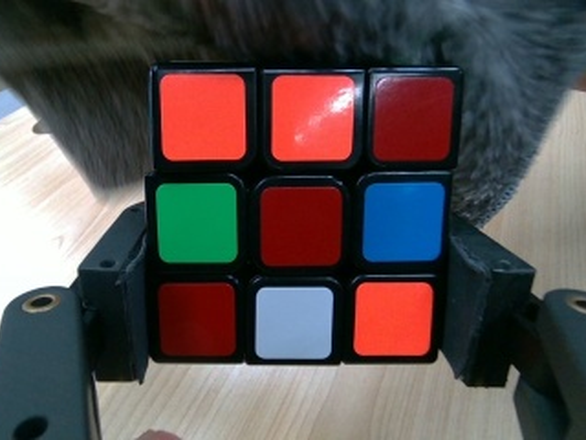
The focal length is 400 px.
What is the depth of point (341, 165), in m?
0.080
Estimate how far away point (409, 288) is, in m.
0.082
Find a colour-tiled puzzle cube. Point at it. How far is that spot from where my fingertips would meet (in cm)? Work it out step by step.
Where the fingertips would meet: at (277, 246), depth ≈ 11.4 cm
Colour-tiled puzzle cube: at (299, 182), depth ≈ 8.0 cm
Forward = object depth − fingertip depth = 8.0 − 11.4 = -3.4 cm
Right of the fingertips ≈ 0.2 cm
Down from the fingertips ≈ -1.5 cm
Straight-line distance = √(forward² + right² + down²) = √((-3.4)² + 0.2² + (-1.5)²) = 3.7 cm
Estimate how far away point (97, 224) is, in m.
0.293
